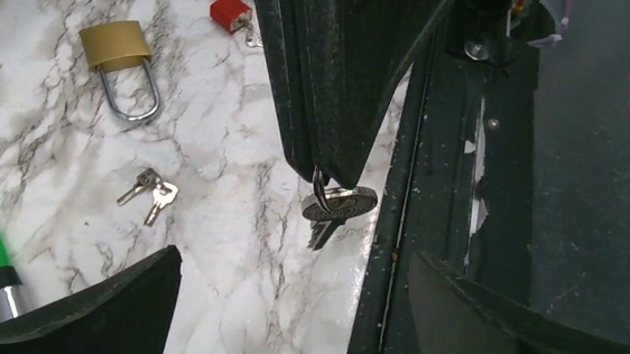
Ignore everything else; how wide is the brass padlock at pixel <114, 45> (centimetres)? 4.6
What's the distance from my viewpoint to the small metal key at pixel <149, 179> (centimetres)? 37.9
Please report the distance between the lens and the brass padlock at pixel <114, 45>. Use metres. 0.412
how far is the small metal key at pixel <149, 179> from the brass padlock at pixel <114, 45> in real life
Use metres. 0.141
